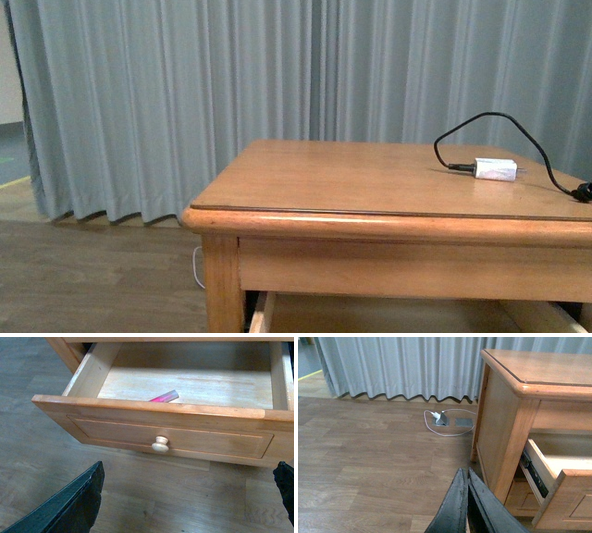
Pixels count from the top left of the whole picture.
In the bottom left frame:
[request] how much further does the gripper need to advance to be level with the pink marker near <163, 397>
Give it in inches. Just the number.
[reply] 10.9
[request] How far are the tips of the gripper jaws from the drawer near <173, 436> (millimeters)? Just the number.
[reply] 197
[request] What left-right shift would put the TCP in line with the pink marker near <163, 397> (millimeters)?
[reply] 17 to the left
